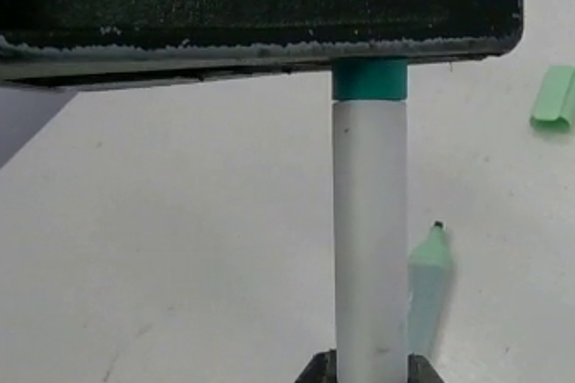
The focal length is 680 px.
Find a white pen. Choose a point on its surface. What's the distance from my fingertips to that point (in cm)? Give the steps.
Where the fingertips would meet: at (371, 351), depth: about 14.9 cm
White pen: at (372, 242), depth: about 11.4 cm
Ahead = object depth - fingertip depth = 11.4 - 14.9 = -3.5 cm
Right of the fingertips: about 0.0 cm
Down from the fingertips: about -2.2 cm
Distance = sqrt(ahead^2 + right^2 + down^2) = sqrt((-3.5)^2 + 0.0^2 + (-2.2)^2) = 4.1 cm
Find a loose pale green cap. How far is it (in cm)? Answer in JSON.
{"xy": [556, 97], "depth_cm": 38.2}
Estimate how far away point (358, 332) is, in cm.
11.6
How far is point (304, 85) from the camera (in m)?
0.482
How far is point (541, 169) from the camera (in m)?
0.374
